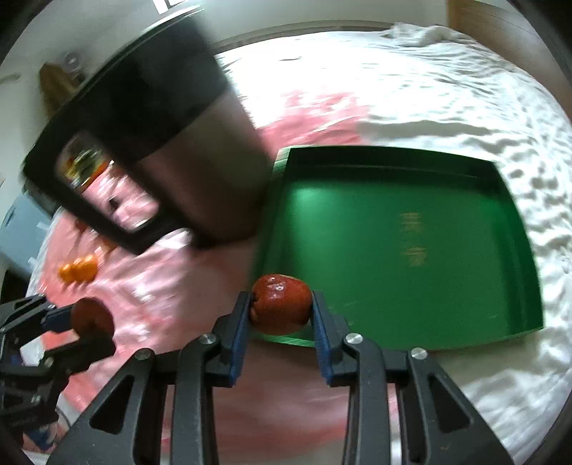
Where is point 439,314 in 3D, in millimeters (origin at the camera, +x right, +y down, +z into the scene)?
(142, 66, 150)

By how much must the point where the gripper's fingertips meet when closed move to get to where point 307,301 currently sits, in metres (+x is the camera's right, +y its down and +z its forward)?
(0.012, -0.007, -0.027)

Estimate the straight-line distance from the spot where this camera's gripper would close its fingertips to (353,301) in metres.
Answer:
0.080

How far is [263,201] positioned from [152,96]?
0.508 feet

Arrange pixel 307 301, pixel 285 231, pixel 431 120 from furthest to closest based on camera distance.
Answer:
pixel 431 120 → pixel 285 231 → pixel 307 301

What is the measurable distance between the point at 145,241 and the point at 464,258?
31.4 centimetres

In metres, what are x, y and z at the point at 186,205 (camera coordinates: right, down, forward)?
(-0.087, -0.031, 0.190)

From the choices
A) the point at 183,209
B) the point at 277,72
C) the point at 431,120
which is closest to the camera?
the point at 183,209

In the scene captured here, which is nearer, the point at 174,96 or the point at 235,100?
the point at 174,96

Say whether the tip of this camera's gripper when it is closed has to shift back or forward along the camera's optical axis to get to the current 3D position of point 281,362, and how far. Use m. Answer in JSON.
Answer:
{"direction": "forward", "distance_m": 0.025}

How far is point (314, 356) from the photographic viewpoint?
0.152 m

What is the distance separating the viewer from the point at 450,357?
0.121 metres

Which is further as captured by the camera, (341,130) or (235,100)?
(341,130)

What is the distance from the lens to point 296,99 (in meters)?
0.331

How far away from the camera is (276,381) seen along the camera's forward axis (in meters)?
0.144

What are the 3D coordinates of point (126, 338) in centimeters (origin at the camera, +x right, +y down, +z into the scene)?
(-17.3, 11.2, 18.3)

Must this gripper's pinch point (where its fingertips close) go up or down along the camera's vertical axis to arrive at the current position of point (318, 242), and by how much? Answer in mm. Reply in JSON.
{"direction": "up", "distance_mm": 33}

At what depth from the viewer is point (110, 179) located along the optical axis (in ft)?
1.311

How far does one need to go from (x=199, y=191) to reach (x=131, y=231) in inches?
2.87

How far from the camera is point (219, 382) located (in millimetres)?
63

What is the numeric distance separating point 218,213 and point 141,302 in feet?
0.465

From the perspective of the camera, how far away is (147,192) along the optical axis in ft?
0.552

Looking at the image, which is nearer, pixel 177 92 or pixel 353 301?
pixel 177 92

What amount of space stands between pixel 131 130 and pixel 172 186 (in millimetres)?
63

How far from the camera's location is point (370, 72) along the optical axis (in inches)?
15.42

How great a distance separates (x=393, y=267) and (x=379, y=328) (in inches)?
2.32

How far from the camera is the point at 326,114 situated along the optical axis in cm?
29.1
